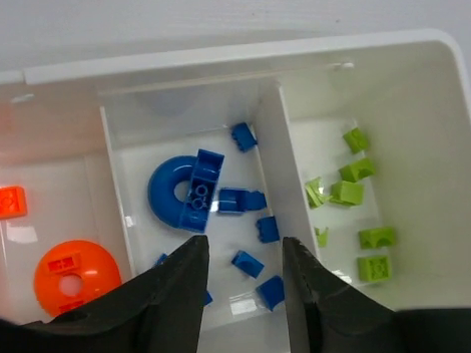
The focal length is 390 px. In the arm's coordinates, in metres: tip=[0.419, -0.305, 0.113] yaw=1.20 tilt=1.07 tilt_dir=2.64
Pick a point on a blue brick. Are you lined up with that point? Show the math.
Blue brick: at (245, 261)
Spot straight below the gripper: (220, 254)
Gap right in the image ≈ 0.014 m
Gap up in the image ≈ -0.004 m
Image right, in the arm's axes = (cos(yaw), sin(yaw)) = (cos(1.20), sin(1.20)) = (0.362, 0.932)
Image up, in the arm's axes = (-sin(yaw), cos(yaw)) = (-0.932, 0.362)
Move = gap right * image right + gap up * image up = 0.014 * (0.362, 0.932) + (-0.004) * (-0.932, 0.362) = (0.009, 0.012) m
Goal = tip + move = (0.419, -0.305) + (0.009, 0.012) = (0.428, -0.293) m
Length of the move = sqrt(0.009^2 + 0.012^2) = 0.015 m
Lined up (within 0.02 m)? 0.015 < 0.02, so yes
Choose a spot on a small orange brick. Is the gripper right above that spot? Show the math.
Small orange brick: at (6, 202)
Spot straight below the gripper: (220, 254)
Gap right in the image ≈ -0.121 m
Gap up in the image ≈ 0.028 m
Image right, in the arm's axes = (cos(yaw), sin(yaw)) = (cos(1.20), sin(1.20)) = (0.362, 0.932)
Image up, in the arm's axes = (-sin(yaw), cos(yaw)) = (-0.932, 0.362)
Move = gap right * image right + gap up * image up = -0.121 * (0.362, 0.932) + 0.028 * (-0.932, 0.362) = (-0.070, -0.103) m
Goal = tip + move = (0.419, -0.305) + (-0.070, -0.103) = (0.349, -0.408) m
Length of the move = sqrt((-0.070)^2 + (-0.103)^2) = 0.125 m
Lined up (within 0.02 m)? 0.125 >= 0.02, so no
